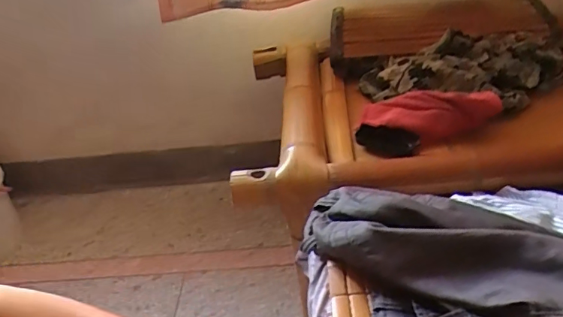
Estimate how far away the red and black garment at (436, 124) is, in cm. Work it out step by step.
Edges: (355, 139), (499, 97)
Real size: about 27.2 cm
Apparent size = sqrt((499 - 355)^2 + (139 - 97)^2) = 150 px
Focal length: about 480 px
Distance from the camera = focal length * real size / apparent size = 480 * 27.2 / 150 = 87.0 cm
